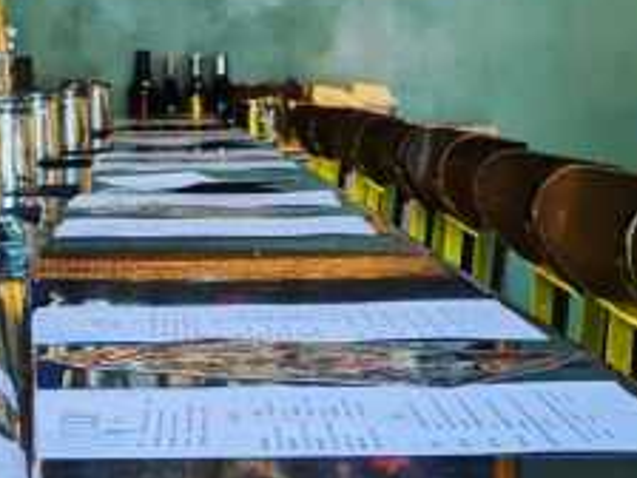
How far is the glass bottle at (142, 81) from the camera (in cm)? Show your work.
Edge pixels: (142, 49), (142, 122)
Physical size ≈ 21.9 cm
Size in the image = 122 - 49 = 73 px
Focal length ≈ 2290 px
Distance = focal length · physical size / size in the image = 2290 · 21.9 / 73 = 687.0 cm
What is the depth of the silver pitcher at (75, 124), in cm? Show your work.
Edge pixels: (73, 81), (78, 156)
Physical size ≈ 14.0 cm
Size in the image = √((78 - 73)² + (156 - 81)²) = 75 px
Distance = focal length · physical size / size in the image = 2290 · 14.0 / 75 = 427.5 cm
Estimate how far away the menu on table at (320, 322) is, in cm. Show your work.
Edge pixels: (33, 325), (529, 322)
Physical size ≈ 35.6 cm
Size in the image = √((529 - 33)² + (325 - 322)²) = 496 px
Distance = focal length · physical size / size in the image = 2290 · 35.6 / 496 = 164.4 cm
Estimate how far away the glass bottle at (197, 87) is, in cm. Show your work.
Edge pixels: (197, 52), (197, 123)
Physical size ≈ 21.2 cm
Size in the image = 123 - 52 = 71 px
Distance = focal length · physical size / size in the image = 2290 · 21.2 / 71 = 683.8 cm
